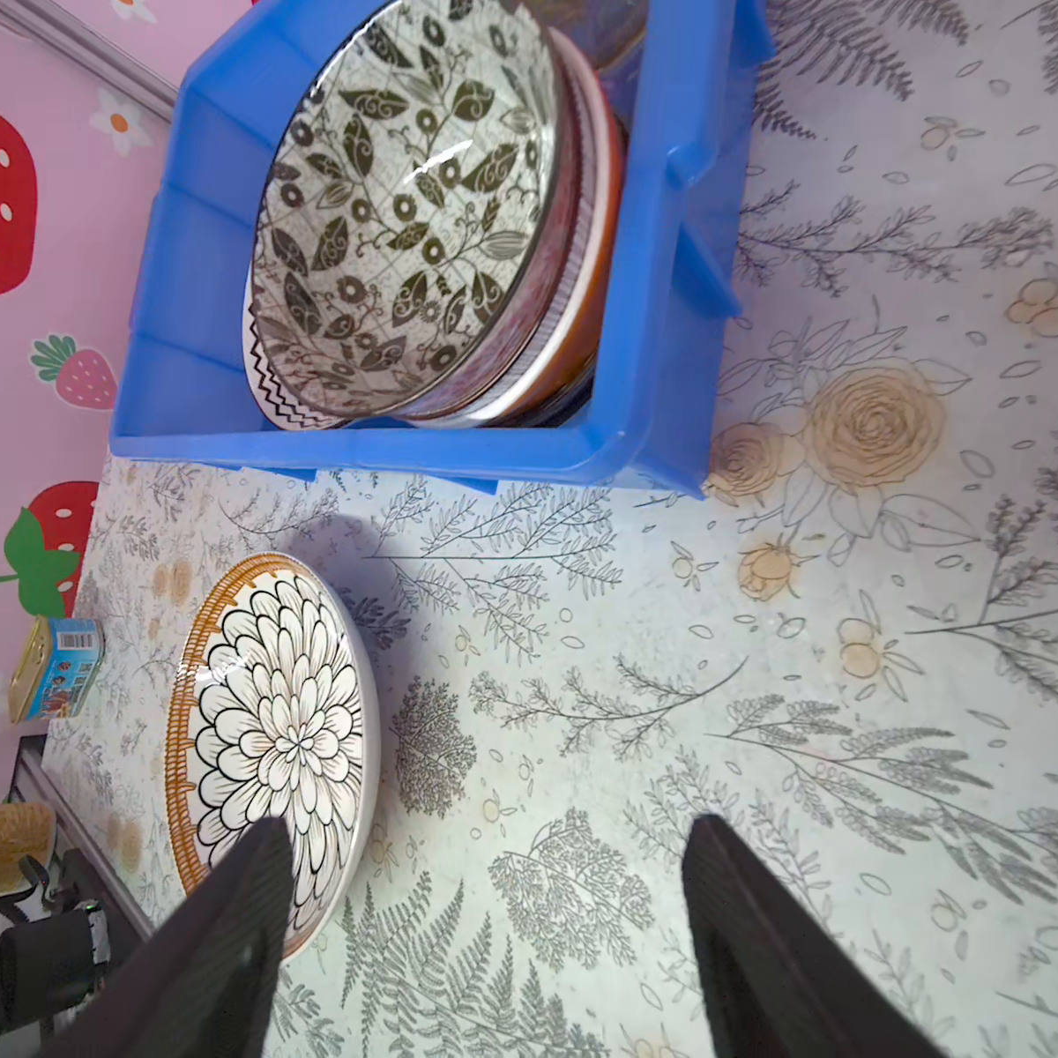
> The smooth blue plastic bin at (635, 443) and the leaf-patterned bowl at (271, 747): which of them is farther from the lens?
The leaf-patterned bowl
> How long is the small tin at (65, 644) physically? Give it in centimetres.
9.7 centimetres
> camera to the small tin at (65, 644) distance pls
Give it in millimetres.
560 millimetres
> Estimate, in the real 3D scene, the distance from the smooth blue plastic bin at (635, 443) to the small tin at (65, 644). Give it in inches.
24.1 inches
